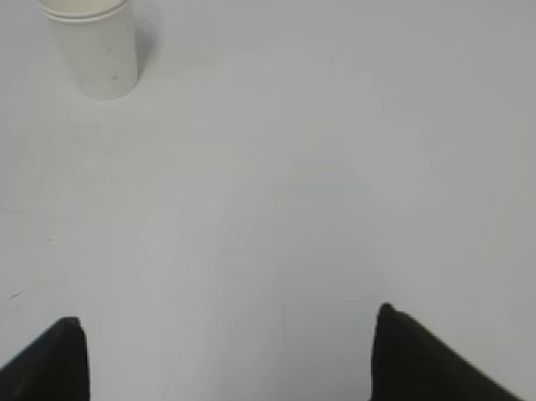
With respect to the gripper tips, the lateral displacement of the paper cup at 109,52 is 8.5 cm left.
